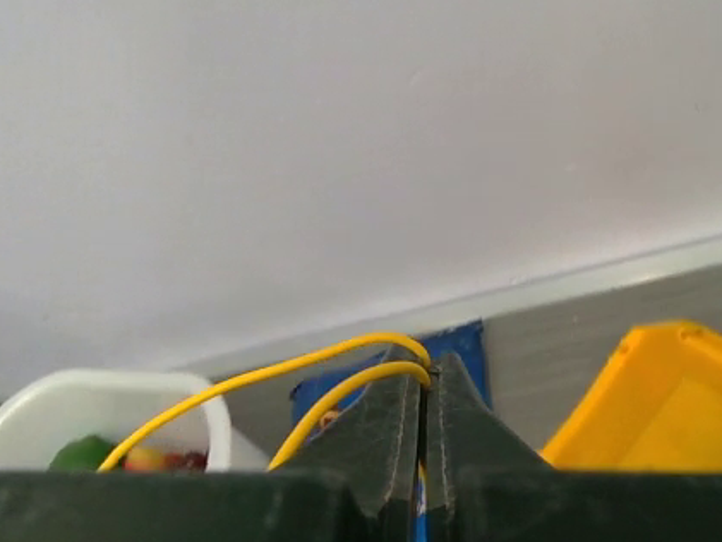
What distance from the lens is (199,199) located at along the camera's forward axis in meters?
0.545

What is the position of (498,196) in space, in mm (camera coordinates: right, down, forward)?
(105, -57, 504)

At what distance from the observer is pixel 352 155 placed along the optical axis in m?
0.489

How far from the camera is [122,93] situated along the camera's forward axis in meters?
0.470

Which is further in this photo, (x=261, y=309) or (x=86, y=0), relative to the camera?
(x=261, y=309)

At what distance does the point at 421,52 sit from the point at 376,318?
0.949 ft

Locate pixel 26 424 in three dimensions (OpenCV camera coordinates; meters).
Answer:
(-0.270, 0.125, 0.574)

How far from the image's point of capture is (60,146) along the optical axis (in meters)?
0.517

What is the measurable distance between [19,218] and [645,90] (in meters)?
0.500

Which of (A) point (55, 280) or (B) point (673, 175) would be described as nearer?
(B) point (673, 175)

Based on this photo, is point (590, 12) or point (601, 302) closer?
point (590, 12)

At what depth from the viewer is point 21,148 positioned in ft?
1.718

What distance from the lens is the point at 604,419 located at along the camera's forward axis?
1.290 ft

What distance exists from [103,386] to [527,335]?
0.334 metres

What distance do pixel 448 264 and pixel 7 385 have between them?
1.903ft

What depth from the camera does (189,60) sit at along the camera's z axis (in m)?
0.443

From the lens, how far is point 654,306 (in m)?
0.484

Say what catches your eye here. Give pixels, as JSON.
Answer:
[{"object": "yellow cable", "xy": [273, 369]}]
